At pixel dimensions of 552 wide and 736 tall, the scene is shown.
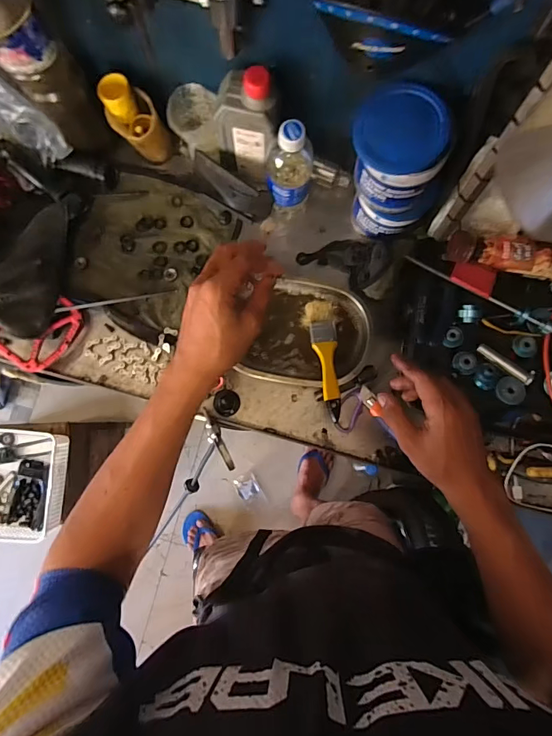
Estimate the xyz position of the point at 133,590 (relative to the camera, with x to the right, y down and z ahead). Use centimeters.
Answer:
(-47.3, 73.9, 137.2)

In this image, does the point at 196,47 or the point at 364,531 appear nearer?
the point at 196,47

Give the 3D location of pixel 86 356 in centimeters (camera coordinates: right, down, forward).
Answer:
(-28.0, -1.8, 61.0)

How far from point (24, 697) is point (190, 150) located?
0.652m

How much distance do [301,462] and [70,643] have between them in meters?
1.118

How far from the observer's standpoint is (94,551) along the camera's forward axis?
0.368 meters

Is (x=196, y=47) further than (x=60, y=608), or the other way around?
(x=196, y=47)

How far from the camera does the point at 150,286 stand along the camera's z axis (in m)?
0.626

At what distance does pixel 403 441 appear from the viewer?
445 millimetres

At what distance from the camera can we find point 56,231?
579mm

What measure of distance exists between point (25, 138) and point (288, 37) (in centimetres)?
40.4

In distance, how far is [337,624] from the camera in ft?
1.043

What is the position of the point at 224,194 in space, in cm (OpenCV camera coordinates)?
(-7.6, -25.8, 61.6)

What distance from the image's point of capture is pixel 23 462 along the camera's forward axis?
3.328 ft

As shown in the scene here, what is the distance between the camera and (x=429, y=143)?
0.466 metres

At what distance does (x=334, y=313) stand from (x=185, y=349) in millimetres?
283

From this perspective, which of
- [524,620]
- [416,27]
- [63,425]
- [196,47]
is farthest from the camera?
[63,425]

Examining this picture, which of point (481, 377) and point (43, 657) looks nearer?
point (43, 657)

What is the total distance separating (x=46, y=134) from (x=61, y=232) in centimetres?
14.2

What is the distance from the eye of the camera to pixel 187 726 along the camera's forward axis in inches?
8.82

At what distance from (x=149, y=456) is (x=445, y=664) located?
0.279 metres

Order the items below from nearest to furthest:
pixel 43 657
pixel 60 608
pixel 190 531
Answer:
pixel 43 657 → pixel 60 608 → pixel 190 531

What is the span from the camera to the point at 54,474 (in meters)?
0.994
